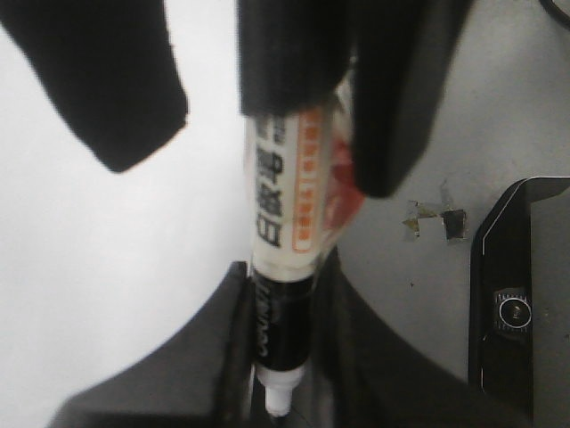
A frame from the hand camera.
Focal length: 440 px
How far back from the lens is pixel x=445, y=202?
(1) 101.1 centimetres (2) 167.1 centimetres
(1)
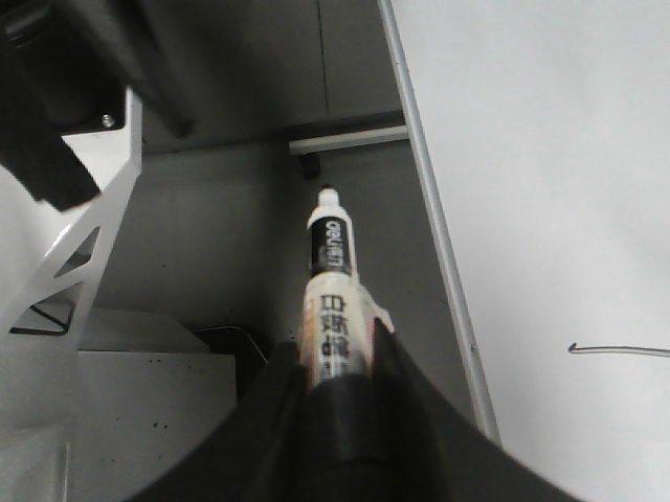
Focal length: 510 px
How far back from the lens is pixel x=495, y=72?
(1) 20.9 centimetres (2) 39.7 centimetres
(2)
